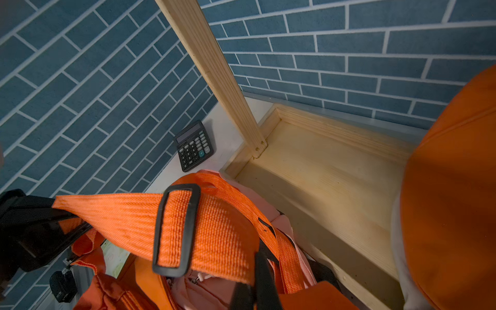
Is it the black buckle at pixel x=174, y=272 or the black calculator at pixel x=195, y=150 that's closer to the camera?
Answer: black buckle
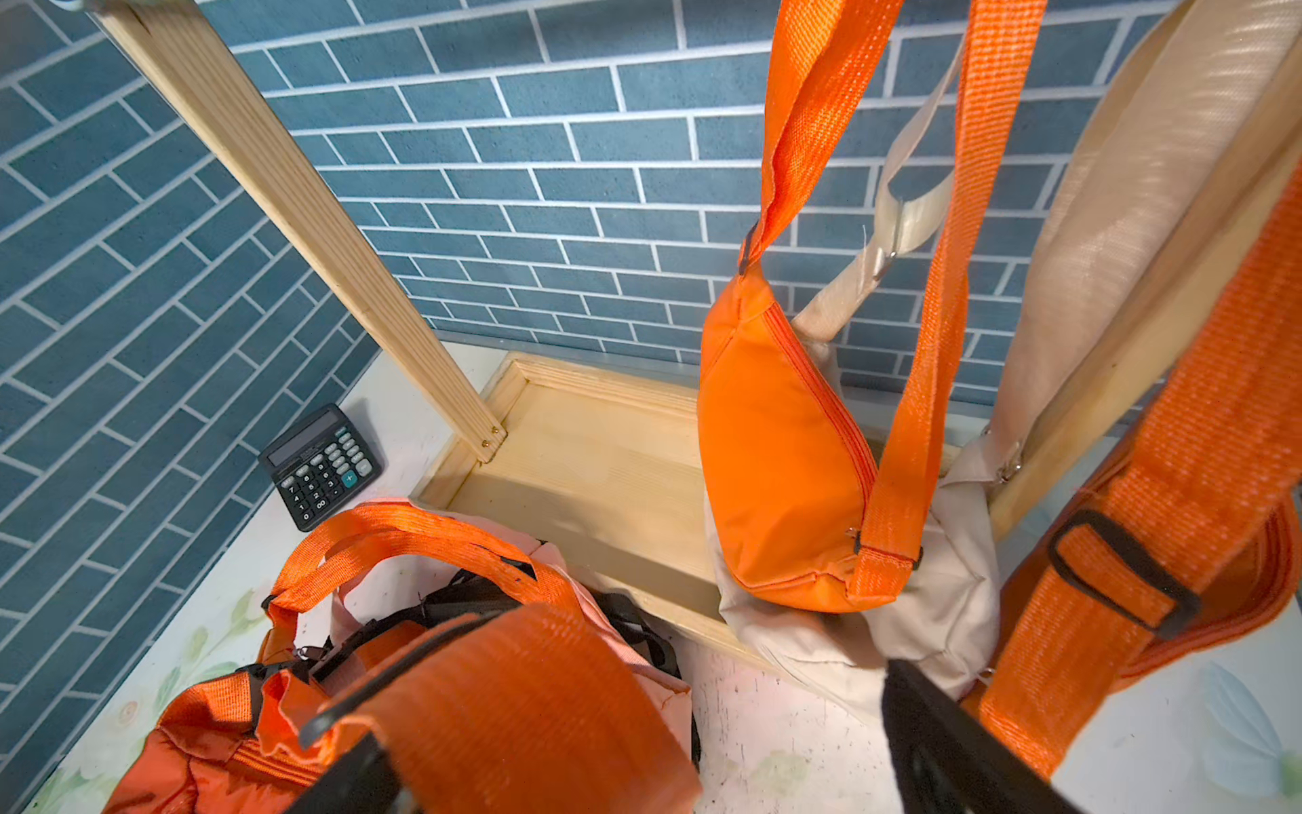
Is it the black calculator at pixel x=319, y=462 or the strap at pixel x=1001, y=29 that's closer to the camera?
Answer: strap
